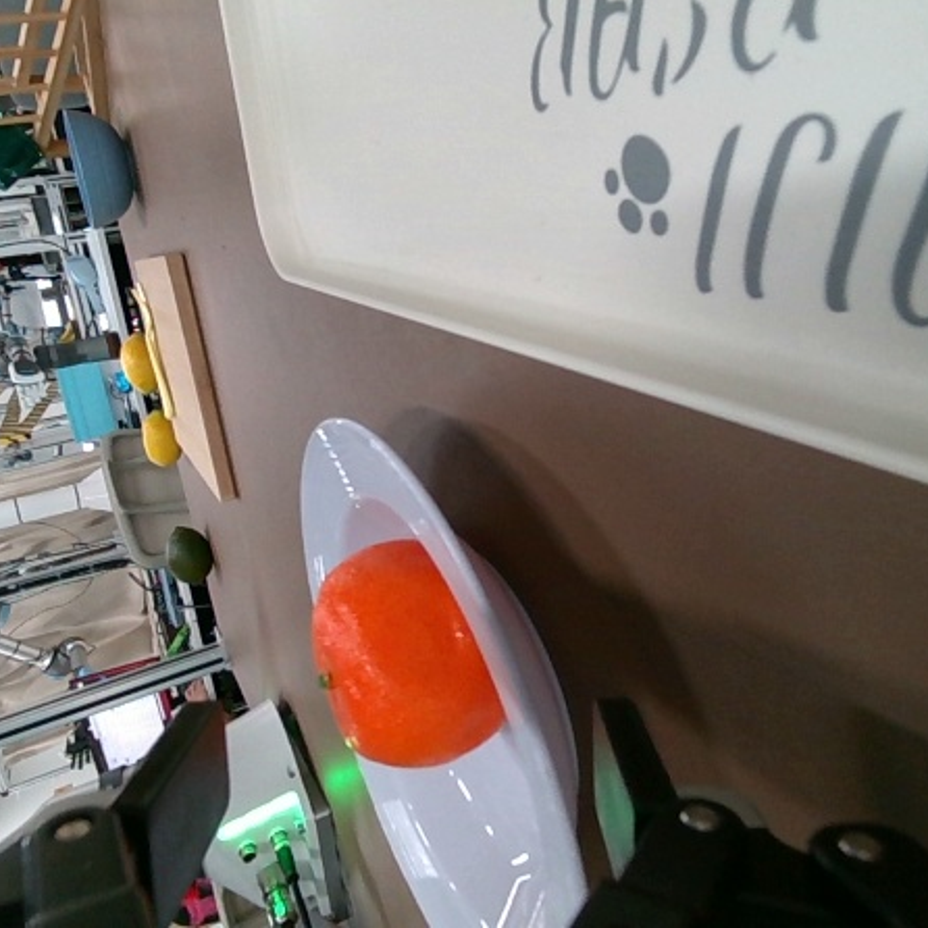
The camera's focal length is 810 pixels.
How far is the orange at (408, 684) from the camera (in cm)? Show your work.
Actual span ≈ 7.2 cm
Endpoints: (351, 556), (444, 763)
Span in pixels = sqrt((444 - 351)^2 + (763 - 556)^2) = 227 px
Distance = focal length * actual span / span in pixels = 810 * 7.2 / 227 = 25.7 cm
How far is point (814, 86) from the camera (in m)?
0.119
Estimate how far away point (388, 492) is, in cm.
25.4
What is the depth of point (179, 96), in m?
0.569
